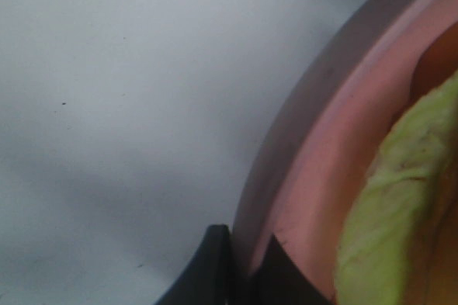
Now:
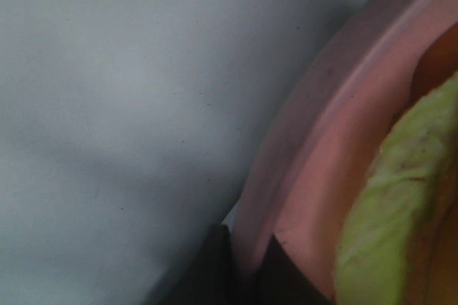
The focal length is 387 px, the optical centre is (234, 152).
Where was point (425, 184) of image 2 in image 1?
moved
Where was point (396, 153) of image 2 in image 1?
moved
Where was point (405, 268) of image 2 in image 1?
moved
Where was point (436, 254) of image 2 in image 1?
moved
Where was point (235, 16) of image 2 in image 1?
hidden
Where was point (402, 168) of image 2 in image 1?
moved
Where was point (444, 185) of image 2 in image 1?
moved
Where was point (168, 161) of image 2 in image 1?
hidden
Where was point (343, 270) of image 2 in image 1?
moved
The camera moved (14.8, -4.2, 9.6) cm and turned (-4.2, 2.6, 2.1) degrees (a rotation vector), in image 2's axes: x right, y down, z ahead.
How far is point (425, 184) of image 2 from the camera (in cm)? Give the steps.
In image 1: it moved, so can't triangulate
Estimated depth ≈ 11.3 cm
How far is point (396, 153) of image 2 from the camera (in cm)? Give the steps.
In image 1: it moved, so can't triangulate
Estimated depth ≈ 10.8 cm
